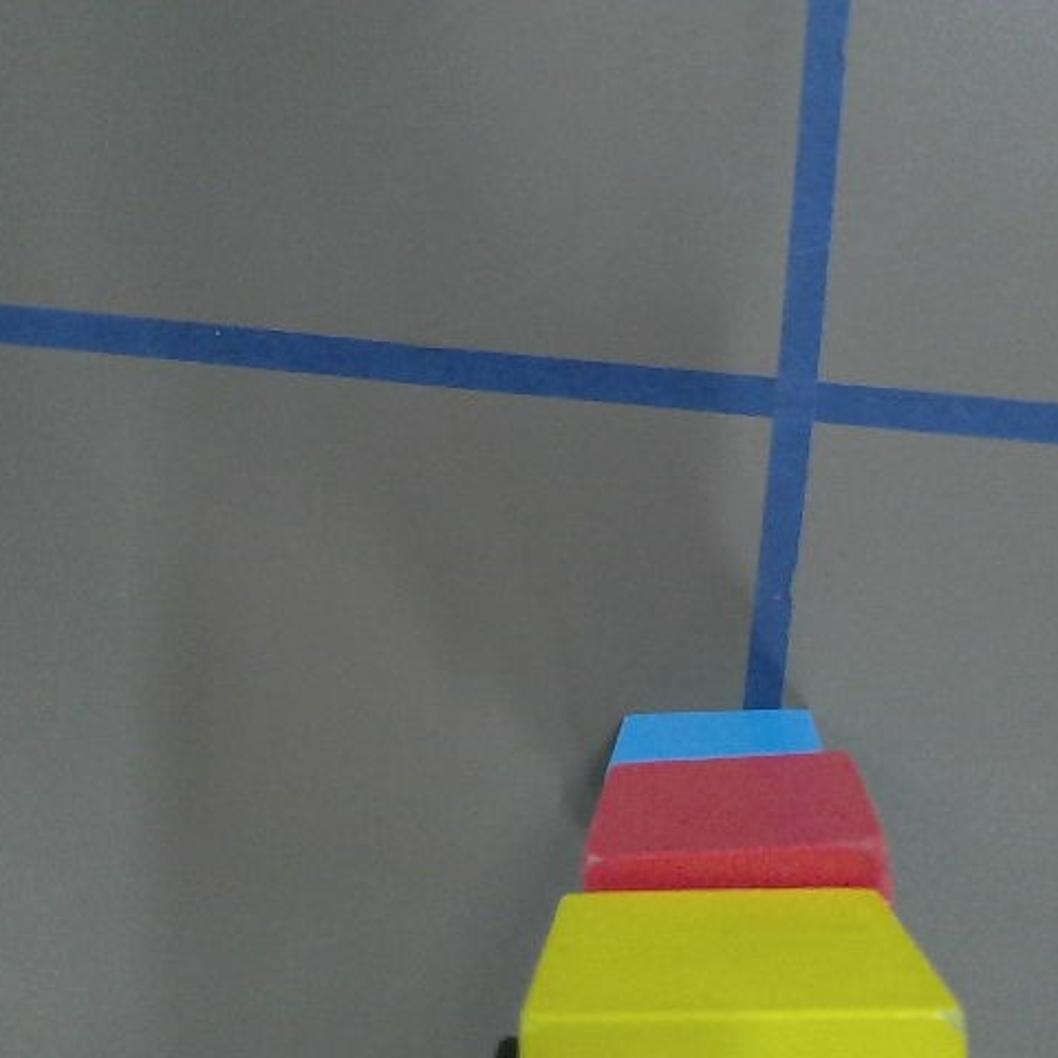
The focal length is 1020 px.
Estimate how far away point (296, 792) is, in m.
0.275
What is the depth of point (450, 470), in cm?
26.3
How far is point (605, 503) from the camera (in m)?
0.262
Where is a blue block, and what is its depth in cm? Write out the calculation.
Position in the image: (739, 732)
Edges: (618, 740), (814, 727)
Span in the image = √((814 - 618)² + (740 - 727)²) = 196 px
Actual span ≈ 4.8 cm
Depth = focal length × actual span / span in the image = 1020 × 4.8 / 196 = 25.0 cm
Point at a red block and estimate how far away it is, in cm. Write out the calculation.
Position in the image: (790, 821)
Edges: (595, 817), (879, 825)
Span in the image = √((879 - 595)² + (825 - 817)²) = 284 px
Actual span ≈ 5.1 cm
Depth = focal length × actual span / span in the image = 1020 × 5.1 / 284 = 18.3 cm
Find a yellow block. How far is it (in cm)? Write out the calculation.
Position in the image: (695, 970)
Edges: (536, 973), (935, 973)
Span in the image = 935 - 536 = 399 px
Actual span ≈ 5.5 cm
Depth = focal length × actual span / span in the image = 1020 × 5.5 / 399 = 14.1 cm
